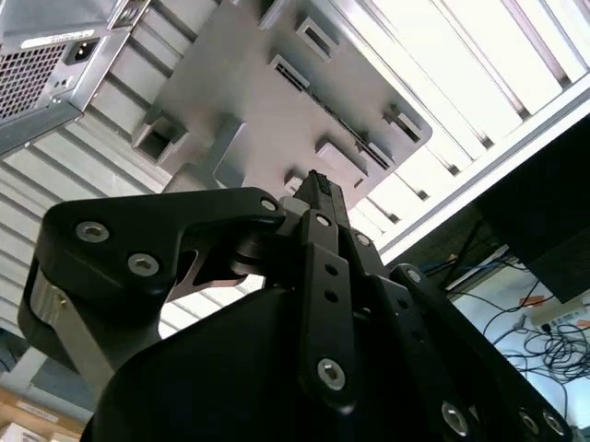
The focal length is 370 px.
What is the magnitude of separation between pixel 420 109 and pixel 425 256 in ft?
3.77

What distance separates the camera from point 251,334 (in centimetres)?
7.5

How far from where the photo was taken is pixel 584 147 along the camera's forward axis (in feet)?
3.40

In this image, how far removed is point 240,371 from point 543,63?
14.78 inches

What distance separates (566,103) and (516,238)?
0.87m

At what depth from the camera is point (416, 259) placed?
140.1 centimetres

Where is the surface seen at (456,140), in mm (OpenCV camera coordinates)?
(158, -76, 353)

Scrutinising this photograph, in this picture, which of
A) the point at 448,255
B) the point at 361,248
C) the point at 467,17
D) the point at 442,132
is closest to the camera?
the point at 361,248

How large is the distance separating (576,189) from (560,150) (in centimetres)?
16.2

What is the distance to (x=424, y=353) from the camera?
81mm

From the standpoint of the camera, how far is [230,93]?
0.33 meters

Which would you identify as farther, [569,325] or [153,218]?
[569,325]

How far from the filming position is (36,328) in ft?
0.28

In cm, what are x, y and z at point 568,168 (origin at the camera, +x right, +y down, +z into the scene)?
(79.7, -14.6, 104.9)

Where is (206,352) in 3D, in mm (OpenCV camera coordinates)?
(-16, 25, 67)

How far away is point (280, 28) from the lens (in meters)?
0.30

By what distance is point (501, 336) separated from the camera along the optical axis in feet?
4.83

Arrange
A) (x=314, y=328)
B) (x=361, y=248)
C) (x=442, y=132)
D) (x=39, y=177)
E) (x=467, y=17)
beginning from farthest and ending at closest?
(x=39, y=177) → (x=442, y=132) → (x=467, y=17) → (x=361, y=248) → (x=314, y=328)

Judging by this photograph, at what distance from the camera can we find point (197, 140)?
35.6 centimetres

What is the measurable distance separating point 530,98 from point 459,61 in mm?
79

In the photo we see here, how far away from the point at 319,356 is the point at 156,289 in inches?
1.36

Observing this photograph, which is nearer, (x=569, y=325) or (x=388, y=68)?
(x=388, y=68)

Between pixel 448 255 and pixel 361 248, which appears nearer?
pixel 361 248
